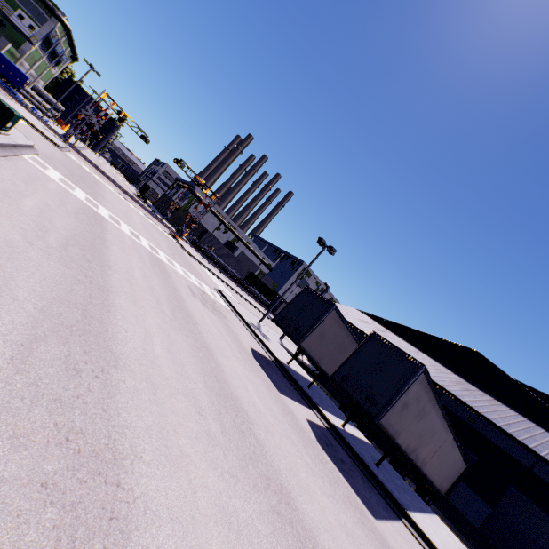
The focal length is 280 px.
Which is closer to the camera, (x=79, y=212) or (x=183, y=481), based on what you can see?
(x=183, y=481)

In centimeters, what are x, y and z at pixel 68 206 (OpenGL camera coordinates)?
(-834, 276, -1152)

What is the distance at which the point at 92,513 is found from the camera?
266 cm

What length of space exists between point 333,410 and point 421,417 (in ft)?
16.9

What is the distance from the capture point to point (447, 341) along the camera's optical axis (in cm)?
2503

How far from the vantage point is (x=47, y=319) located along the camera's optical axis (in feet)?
14.9

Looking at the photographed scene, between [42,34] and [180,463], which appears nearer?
[180,463]

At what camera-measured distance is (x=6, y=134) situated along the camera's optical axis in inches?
491

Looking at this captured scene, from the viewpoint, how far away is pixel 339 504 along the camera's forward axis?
6942 millimetres

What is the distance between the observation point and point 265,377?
12.1 metres

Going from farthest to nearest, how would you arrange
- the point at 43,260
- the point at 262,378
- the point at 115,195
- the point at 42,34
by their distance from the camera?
the point at 42,34
the point at 115,195
the point at 262,378
the point at 43,260

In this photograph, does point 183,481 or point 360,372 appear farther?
point 360,372

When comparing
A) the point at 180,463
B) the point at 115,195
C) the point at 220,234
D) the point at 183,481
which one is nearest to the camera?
the point at 183,481

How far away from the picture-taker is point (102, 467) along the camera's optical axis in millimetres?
3121

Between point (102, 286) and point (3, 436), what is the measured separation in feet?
16.9

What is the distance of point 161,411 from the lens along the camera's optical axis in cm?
474

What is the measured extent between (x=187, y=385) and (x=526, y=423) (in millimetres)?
22472

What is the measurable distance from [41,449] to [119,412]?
1.23m

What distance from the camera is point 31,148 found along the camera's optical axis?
51.4 ft

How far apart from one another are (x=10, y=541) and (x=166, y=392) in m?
3.29

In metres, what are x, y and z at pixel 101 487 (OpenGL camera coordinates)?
(-1.79, -2.21, -2.93)

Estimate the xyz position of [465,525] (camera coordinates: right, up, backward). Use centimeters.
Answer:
(1223, -1611, -1819)

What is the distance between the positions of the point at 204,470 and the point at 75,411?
208cm
